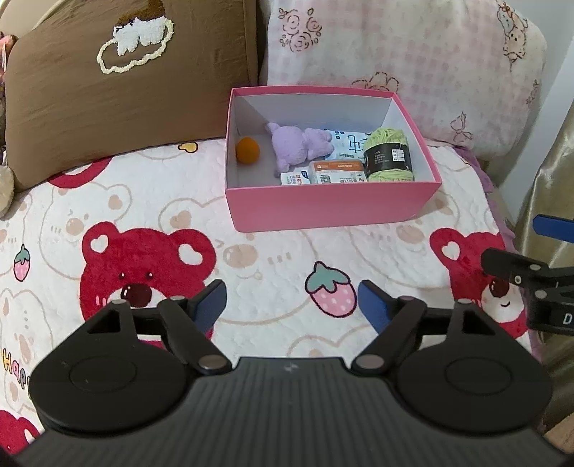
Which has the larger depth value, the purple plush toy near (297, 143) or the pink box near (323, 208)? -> purple plush toy
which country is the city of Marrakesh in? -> Marrakesh is in Morocco.
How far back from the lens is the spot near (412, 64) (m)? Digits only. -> 0.376
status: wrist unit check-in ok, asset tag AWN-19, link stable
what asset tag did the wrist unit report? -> The wrist unit reported asset tag AWN-19.
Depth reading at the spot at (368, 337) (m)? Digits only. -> 0.319
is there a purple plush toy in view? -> yes, there is
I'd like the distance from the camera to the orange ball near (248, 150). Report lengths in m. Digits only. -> 0.426
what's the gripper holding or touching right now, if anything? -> nothing, the jaws are open and empty
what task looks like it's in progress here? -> It looks like small items are being put into or taken out of an open box on a bed.
